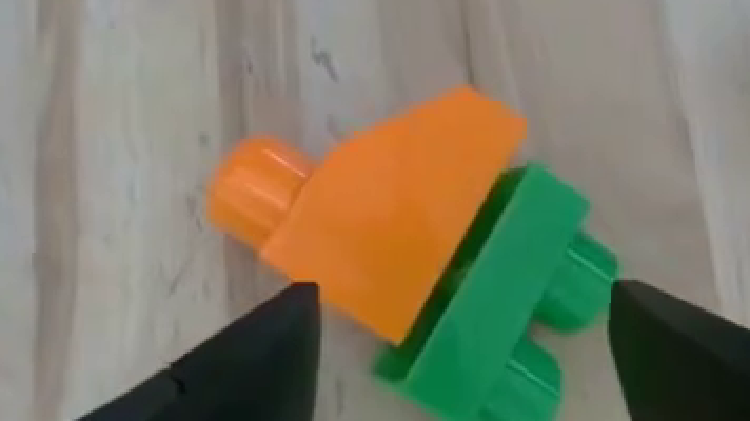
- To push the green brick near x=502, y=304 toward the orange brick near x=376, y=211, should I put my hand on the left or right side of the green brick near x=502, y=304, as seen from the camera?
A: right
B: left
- A
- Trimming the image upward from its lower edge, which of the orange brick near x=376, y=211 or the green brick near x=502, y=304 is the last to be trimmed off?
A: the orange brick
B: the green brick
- A
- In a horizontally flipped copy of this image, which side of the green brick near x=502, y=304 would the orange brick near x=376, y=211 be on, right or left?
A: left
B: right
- B
